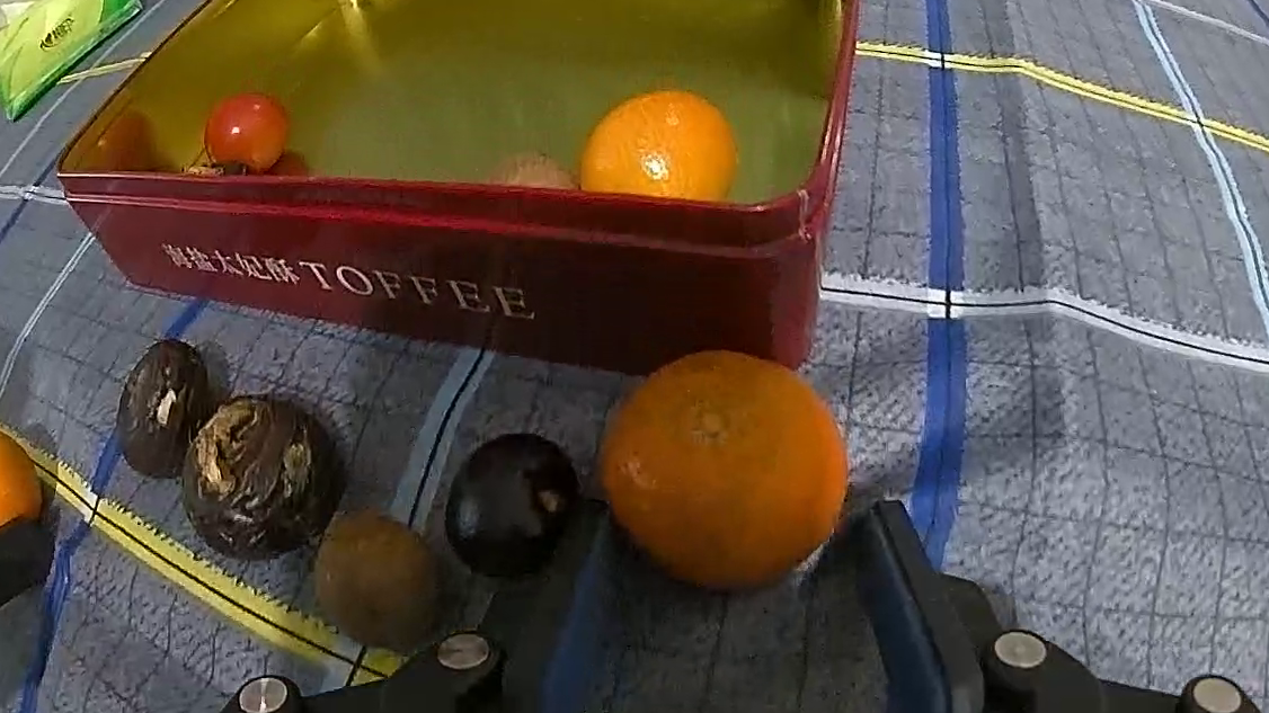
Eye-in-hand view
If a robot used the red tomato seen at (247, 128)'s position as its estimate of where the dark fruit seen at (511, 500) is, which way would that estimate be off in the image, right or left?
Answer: Left.
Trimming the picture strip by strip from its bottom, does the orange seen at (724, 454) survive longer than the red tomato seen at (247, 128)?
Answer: No.
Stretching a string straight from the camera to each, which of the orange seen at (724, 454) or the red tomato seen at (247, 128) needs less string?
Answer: The orange.
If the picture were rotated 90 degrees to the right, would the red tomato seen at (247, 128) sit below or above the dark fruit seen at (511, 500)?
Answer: Above.
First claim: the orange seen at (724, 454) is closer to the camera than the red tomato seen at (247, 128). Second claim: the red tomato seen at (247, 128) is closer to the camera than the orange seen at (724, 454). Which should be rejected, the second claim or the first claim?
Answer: The second claim.
